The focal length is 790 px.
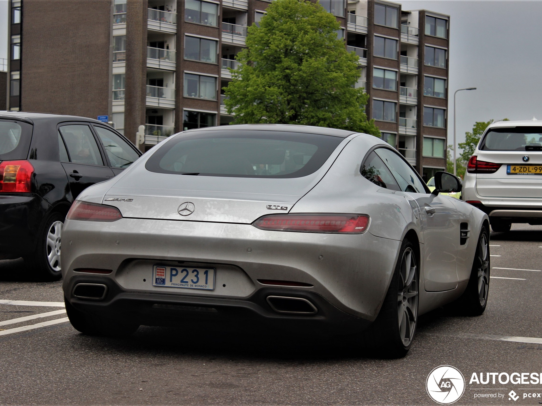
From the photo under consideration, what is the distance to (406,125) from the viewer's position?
76659 millimetres

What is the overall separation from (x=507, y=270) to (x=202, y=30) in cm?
5026

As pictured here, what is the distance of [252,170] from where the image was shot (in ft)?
15.4

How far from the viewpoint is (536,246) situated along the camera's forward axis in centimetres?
1360

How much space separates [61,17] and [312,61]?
23.8 meters

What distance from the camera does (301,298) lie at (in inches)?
164

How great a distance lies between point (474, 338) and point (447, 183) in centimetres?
132

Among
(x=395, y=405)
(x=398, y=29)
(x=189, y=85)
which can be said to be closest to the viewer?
(x=395, y=405)

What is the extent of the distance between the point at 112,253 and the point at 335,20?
45.3 m

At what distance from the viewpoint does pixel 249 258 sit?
416 centimetres

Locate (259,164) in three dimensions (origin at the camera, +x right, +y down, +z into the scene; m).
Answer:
(-0.07, -0.24, 4.78)

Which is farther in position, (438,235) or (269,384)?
(438,235)

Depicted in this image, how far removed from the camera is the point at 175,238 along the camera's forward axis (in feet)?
14.0

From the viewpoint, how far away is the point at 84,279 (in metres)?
4.47

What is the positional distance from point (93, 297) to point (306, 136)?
5.55 feet

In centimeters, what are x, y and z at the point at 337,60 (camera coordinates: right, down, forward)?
(398, -848, 4672)

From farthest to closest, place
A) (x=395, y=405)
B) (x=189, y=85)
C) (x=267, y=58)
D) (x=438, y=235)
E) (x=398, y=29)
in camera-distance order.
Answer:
1. (x=398, y=29)
2. (x=189, y=85)
3. (x=267, y=58)
4. (x=438, y=235)
5. (x=395, y=405)

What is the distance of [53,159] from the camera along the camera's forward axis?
313 inches

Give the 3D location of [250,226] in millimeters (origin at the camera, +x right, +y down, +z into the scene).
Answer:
(-110, 126, 4195)

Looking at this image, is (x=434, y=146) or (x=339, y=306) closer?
(x=339, y=306)

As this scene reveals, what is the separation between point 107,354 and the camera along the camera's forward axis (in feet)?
15.2

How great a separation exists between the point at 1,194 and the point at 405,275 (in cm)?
440

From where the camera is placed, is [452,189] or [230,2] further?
[230,2]
